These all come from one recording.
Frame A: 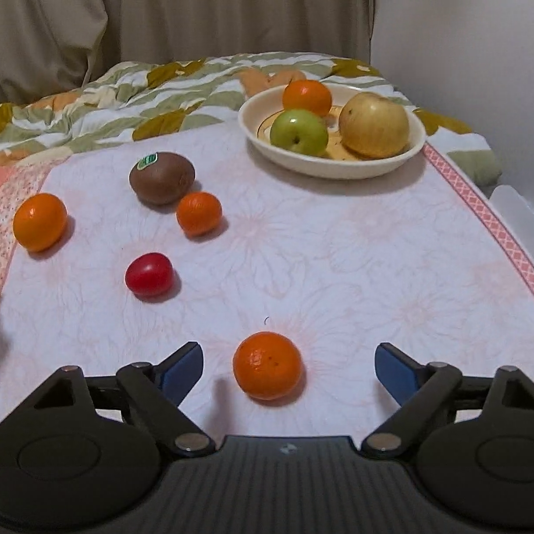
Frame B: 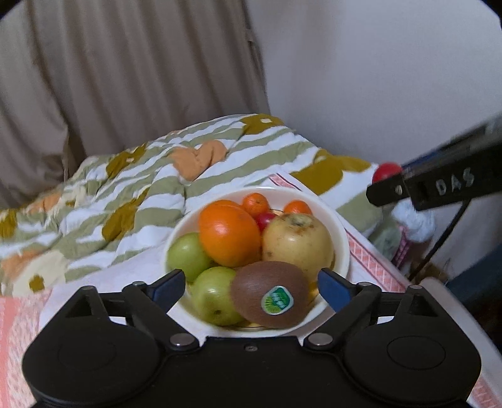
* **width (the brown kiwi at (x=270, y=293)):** 2.3 inches
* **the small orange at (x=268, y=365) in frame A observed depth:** 6.3 inches
